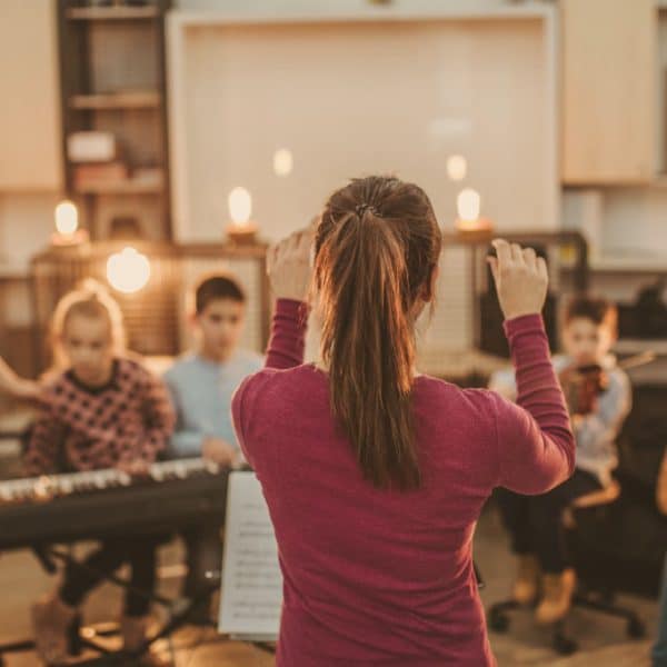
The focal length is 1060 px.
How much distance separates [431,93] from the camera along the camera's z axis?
15.8 ft

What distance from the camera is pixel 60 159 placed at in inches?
183

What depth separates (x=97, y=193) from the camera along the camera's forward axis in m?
4.92

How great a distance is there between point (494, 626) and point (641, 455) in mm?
849

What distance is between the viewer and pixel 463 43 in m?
4.76

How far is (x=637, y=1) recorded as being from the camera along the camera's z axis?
175 inches

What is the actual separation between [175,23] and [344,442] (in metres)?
3.87

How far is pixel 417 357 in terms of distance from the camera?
111cm

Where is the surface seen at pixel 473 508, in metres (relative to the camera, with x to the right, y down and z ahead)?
(0.15, 0.18, 1.10)

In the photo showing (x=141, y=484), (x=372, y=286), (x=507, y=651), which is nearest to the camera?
(x=372, y=286)

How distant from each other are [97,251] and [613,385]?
66.3 inches

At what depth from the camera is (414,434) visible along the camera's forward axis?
1.07 m

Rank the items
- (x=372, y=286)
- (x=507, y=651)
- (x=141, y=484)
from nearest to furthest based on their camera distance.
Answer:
(x=372, y=286)
(x=141, y=484)
(x=507, y=651)

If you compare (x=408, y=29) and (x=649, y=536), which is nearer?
(x=649, y=536)

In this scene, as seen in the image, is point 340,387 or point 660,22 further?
point 660,22

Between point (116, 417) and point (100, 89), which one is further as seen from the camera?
point (100, 89)

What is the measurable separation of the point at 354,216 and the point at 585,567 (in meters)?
2.48

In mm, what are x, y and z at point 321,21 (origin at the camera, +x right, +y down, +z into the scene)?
(-52, -1394, 4723)

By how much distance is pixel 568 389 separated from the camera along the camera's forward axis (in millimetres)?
2801

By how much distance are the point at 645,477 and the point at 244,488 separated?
6.33 ft

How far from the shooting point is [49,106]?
183 inches

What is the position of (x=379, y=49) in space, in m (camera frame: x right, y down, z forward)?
(0.21, -1.29, 4.82)

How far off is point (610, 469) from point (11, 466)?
2.41 m
